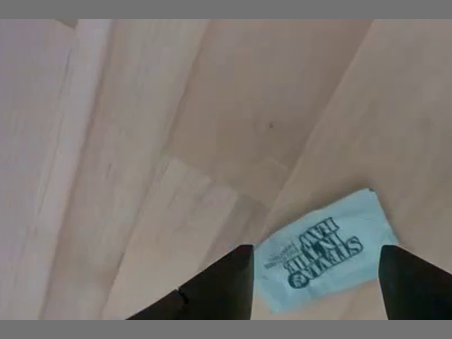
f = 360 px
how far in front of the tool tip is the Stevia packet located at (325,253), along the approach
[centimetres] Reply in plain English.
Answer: Still 3 centimeters.
